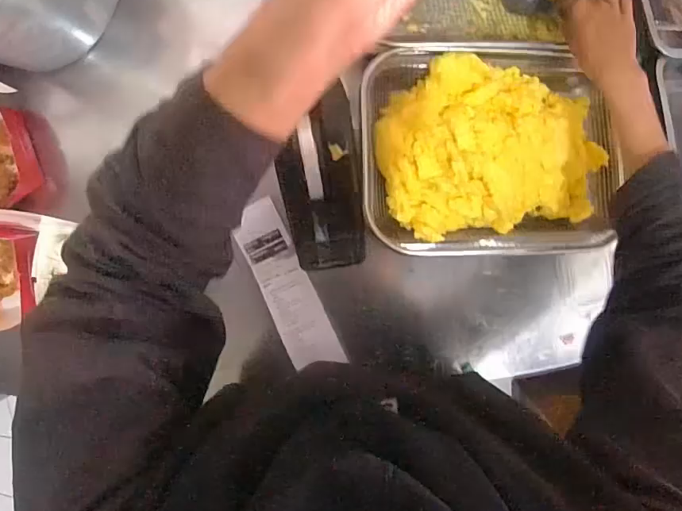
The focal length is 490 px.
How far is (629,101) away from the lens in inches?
14.12

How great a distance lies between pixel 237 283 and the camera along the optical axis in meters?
0.623

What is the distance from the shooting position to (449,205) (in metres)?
0.487

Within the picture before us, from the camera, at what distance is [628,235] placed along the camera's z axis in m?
0.354

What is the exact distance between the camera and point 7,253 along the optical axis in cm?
51.0

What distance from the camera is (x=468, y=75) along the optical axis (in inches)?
18.16

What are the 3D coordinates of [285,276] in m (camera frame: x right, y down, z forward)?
(-0.062, 0.024, 0.538)

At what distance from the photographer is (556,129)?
0.458 metres

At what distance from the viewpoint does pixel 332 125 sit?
16.83 inches

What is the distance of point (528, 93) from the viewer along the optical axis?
47.1cm
